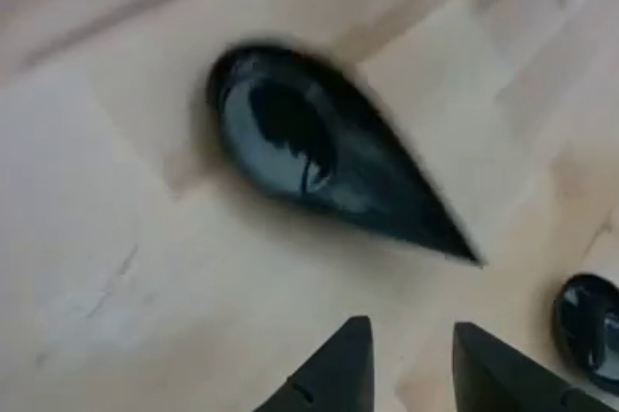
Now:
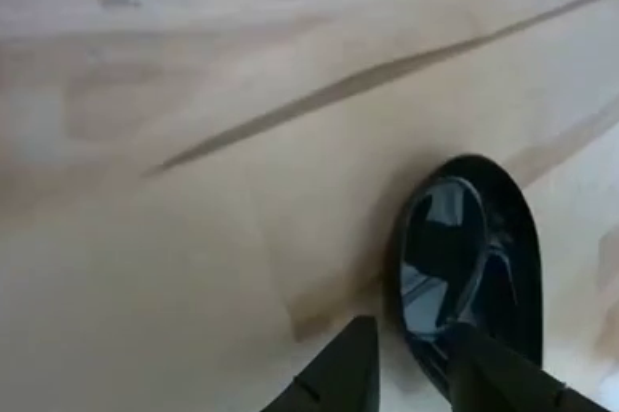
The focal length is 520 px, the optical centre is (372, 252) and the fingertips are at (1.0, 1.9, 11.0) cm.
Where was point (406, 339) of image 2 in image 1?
[272, 195]
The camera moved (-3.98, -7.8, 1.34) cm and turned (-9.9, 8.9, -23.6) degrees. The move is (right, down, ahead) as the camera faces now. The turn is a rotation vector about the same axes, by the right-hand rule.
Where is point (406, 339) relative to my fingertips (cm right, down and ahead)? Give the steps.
Match in image 1: (272, 195)
Lens distortion: small
Without the rotation = (272, 195) rotated by (9.9, -8.9, 23.6) degrees = (235, 43)
Parallax in y = 43 - 339 = -296 px
Pixels from centre = 43 - 252 = -209 px
Depth = (focal length * move down - pixels from centre * move ahead) / parallax = (520 * (-7.8) - (-209) * 1.34) / (-296) = (-4056 - (-280.06)) / (-296) = -3775.94 / (-296) = 12.8 cm
Right of the camera = (x - centre x) * depth / focal length = (406 - 372) * 12.8 / 520 = 0.8 cm
Down from the camera = (y - centre y) * depth / focal length = (339 - 252) * 12.8 / 520 = 2.1 cm
From the fingertips = (right, down, depth) - fingertips = (0.8, 2.1, 12.8) - (1.0, 1.9, 11.0) = (-0.2, 0.2, 1.8) cm
Would the fingertips close on that exact spot? no
